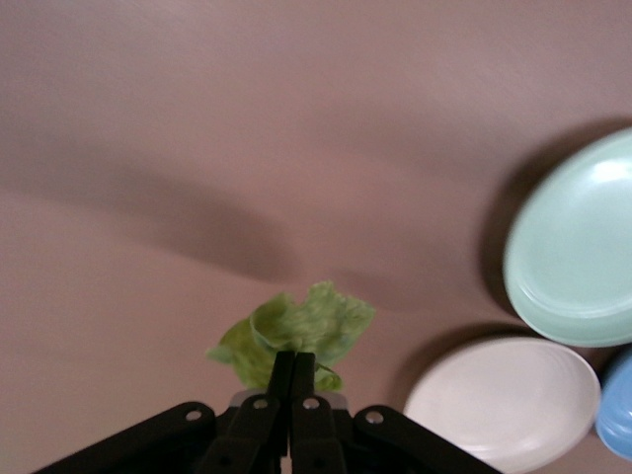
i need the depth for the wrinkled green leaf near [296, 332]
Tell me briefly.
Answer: 0.166 m.
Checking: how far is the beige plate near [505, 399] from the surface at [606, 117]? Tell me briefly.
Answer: My estimate is 0.286 m.
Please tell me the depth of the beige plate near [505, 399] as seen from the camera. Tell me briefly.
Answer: It's about 0.402 m away.
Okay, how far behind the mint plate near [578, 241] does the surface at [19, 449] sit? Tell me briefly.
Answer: Around 0.099 m deeper.
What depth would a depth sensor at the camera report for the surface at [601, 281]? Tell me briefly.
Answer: Depth: 0.344 m.
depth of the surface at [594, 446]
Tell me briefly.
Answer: Estimated at 0.445 m.
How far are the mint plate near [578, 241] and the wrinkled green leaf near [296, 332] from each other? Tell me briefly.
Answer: About 0.285 m.
